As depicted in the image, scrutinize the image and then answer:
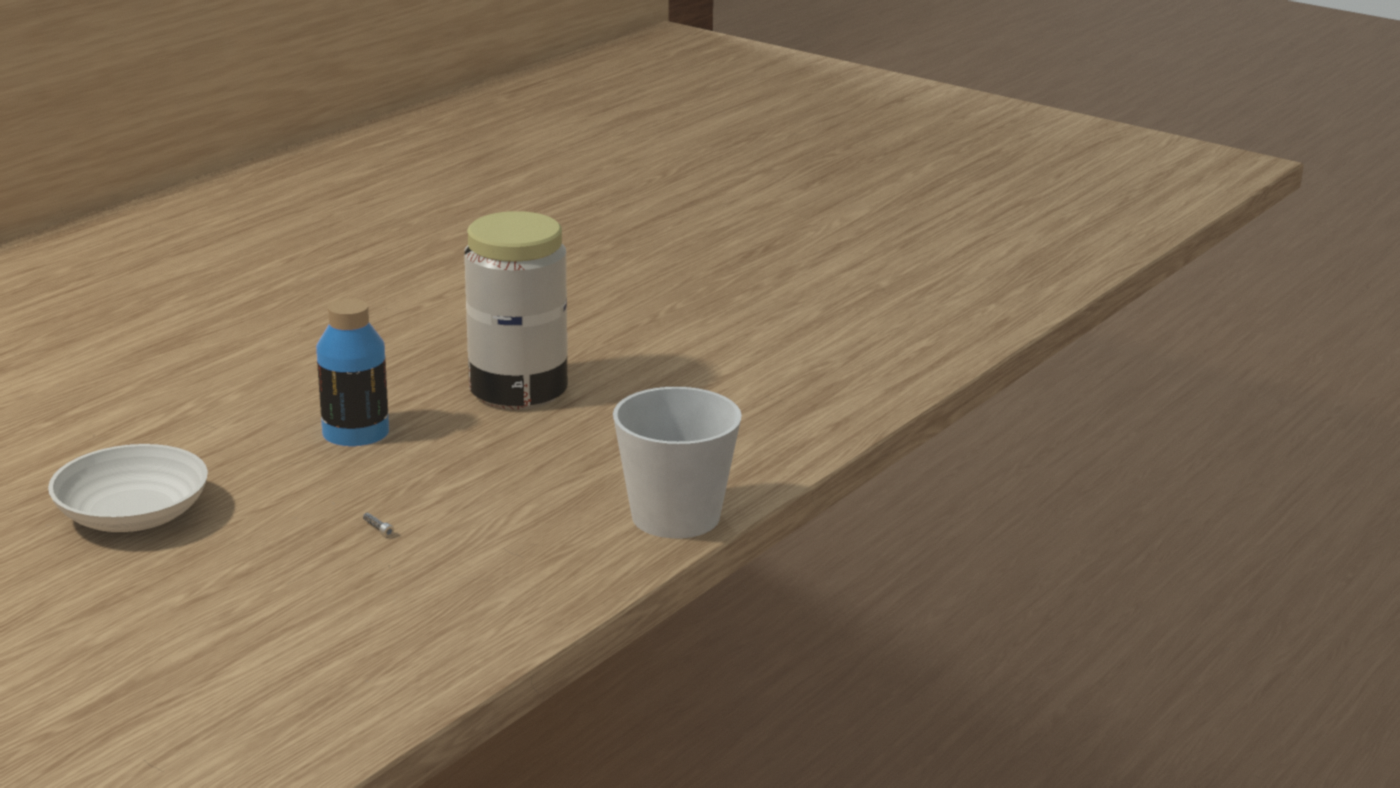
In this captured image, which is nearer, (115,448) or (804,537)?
(115,448)

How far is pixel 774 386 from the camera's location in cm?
168.5

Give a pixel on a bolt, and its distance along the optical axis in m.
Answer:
(379, 525), 1.454 m

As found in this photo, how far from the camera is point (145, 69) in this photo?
79.56 inches

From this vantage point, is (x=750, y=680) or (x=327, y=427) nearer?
(x=327, y=427)

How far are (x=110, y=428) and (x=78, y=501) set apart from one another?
0.134 m

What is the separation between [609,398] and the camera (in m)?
1.660

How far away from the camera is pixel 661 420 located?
1.493m

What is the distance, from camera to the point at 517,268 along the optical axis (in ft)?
5.185

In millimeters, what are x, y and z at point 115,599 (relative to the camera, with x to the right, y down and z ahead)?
(-389, 137, 1371)

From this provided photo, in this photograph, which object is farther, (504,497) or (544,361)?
(544,361)

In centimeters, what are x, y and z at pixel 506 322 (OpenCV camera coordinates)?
(-15.0, -5.5, 159.9)

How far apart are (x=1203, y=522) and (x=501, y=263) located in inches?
66.81

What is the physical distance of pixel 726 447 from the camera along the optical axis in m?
1.433

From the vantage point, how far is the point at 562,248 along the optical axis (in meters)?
1.614

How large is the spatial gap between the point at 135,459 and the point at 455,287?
42.5 centimetres

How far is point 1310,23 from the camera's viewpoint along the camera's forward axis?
5.464 meters

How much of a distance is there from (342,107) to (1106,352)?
1.700m

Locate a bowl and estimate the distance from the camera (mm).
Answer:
(128, 486), 1501 mm
